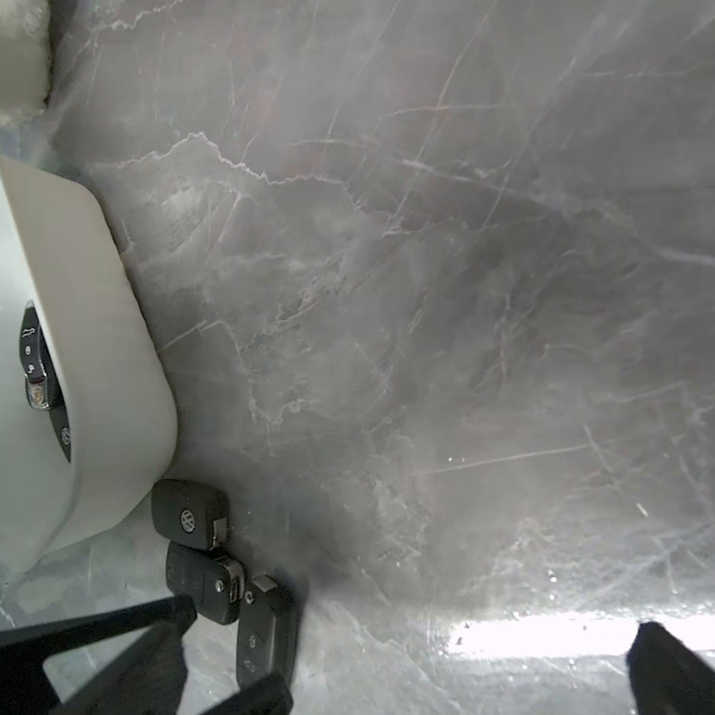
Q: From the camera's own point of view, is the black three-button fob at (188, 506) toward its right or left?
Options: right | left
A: left
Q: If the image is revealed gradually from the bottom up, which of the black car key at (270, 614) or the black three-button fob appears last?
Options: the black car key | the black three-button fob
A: the black three-button fob
